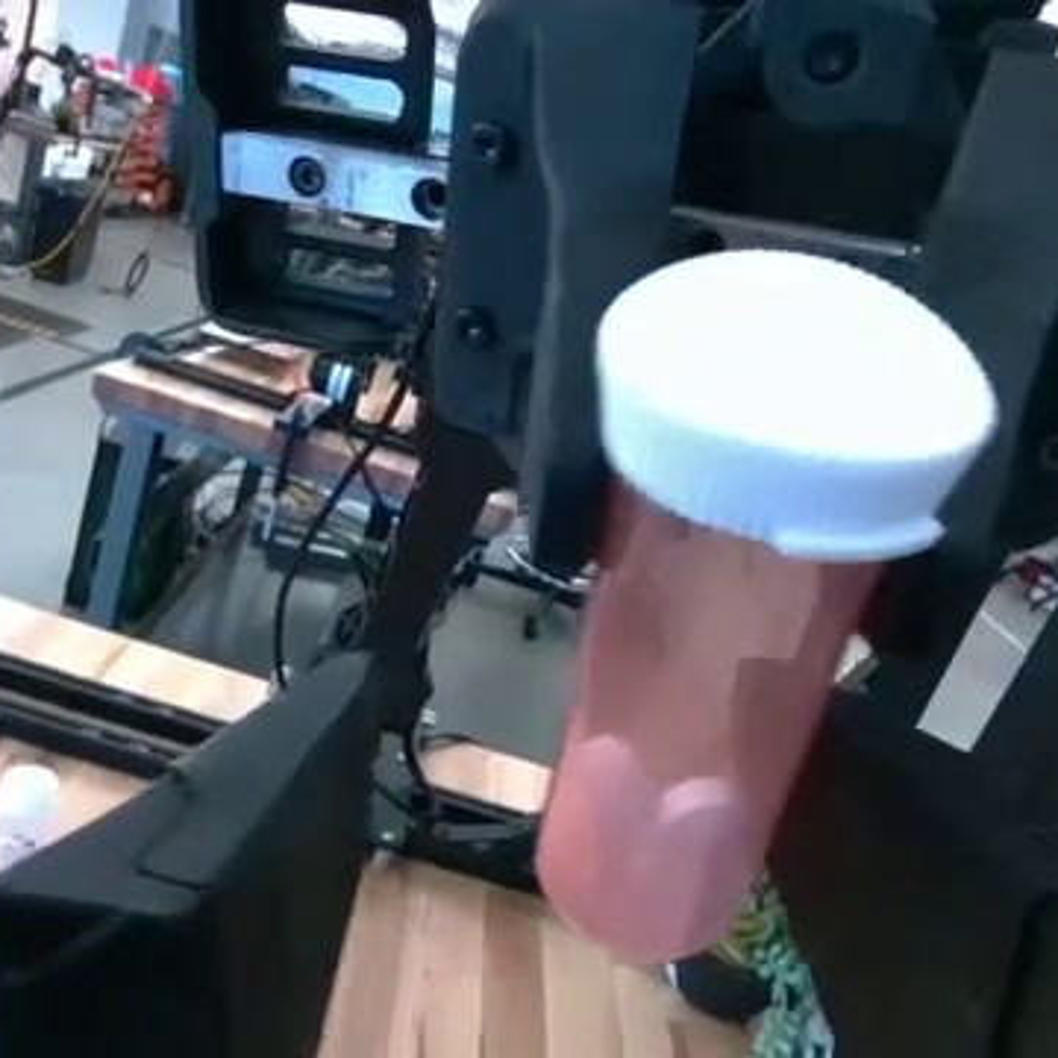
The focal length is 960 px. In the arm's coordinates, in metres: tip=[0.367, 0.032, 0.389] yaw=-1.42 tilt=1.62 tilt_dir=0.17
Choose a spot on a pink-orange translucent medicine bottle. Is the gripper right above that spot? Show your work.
Pink-orange translucent medicine bottle: at (877, 401)
Where the gripper would land: below the image
Offset right in the image ≈ 0.007 m
Offset up in the image ≈ -0.025 m (measured parallel to the ground, though from here the point appears above the landing spot)
Image right, in the arm's axes = (cos(yaw), sin(yaw)) = (cos(-1.42), sin(-1.42)) = (0.150, -0.989)
Image up, in the arm's axes = (-sin(yaw), cos(yaw)) = (0.989, 0.150)
Move = offset right × image right + offset up × image up = 0.007 × (0.150, -0.989) + (-0.025) × (0.989, 0.150) = (-0.024, -0.011) m
Target = tip + move = (0.367, 0.032) + (-0.024, -0.011) = (0.343, 0.021) m
Length of the move = √((-0.024)² + (-0.011)²) = 0.026 m
Lined up (within 0.02 m)? 0.026 ≥ 0.02, so no
